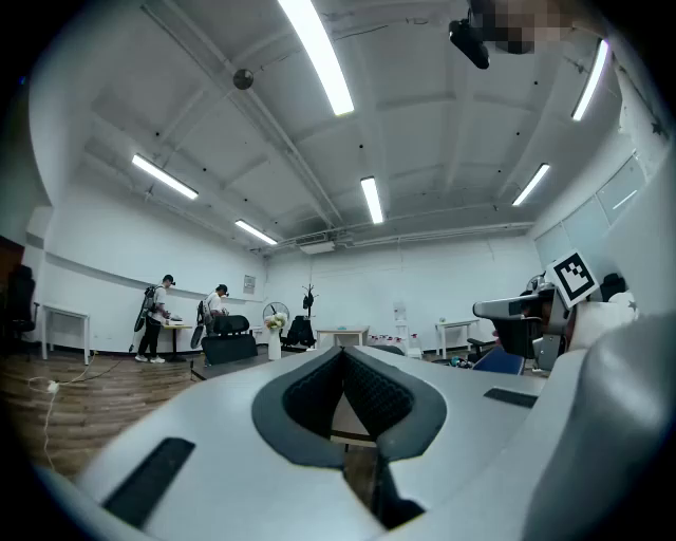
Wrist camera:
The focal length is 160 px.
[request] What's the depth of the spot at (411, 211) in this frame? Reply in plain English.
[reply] The spot at (411, 211) sits about 3.72m away.
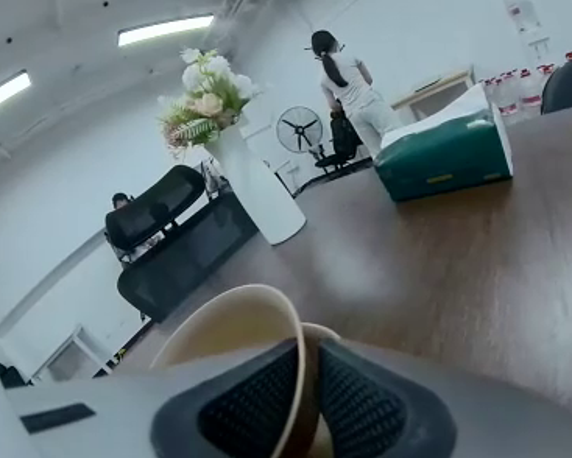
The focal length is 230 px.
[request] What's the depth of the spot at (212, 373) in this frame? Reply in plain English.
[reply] The spot at (212, 373) sits about 0.08m away.
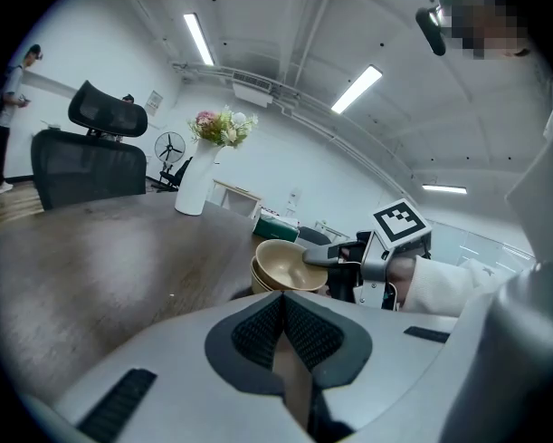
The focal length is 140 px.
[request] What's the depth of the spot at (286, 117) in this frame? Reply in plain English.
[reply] The spot at (286, 117) sits about 2.83m away.
